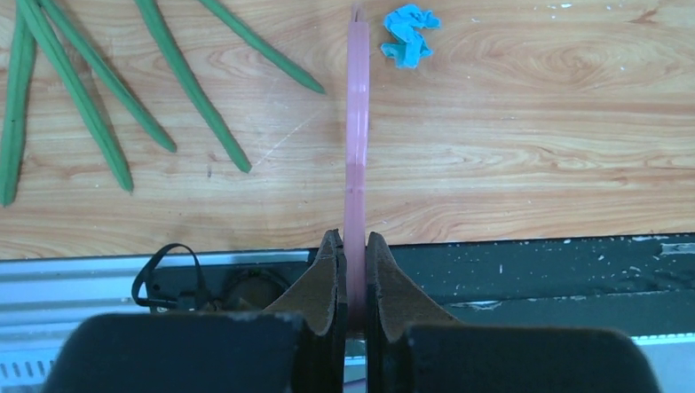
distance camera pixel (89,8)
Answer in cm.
29.7 cm

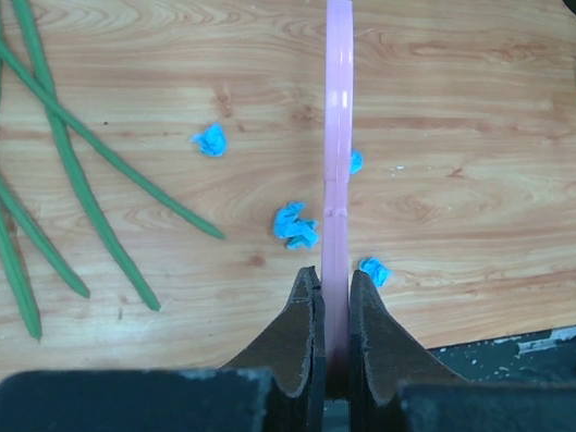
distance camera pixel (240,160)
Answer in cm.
50.6 cm

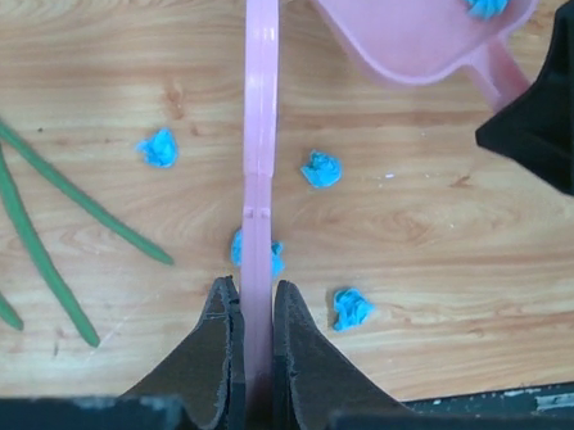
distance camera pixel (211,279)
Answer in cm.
48.8 cm

